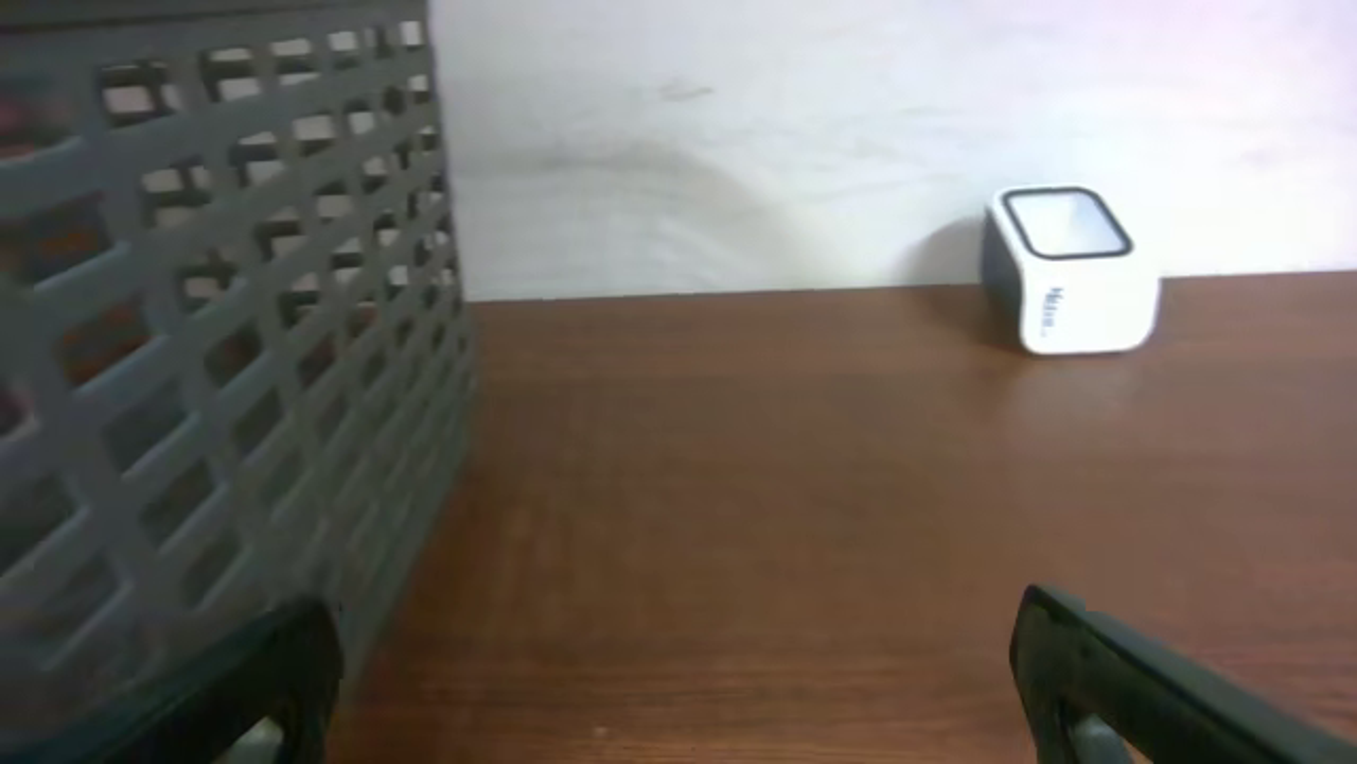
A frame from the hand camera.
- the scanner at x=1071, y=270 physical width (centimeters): 12.2
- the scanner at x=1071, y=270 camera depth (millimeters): 465
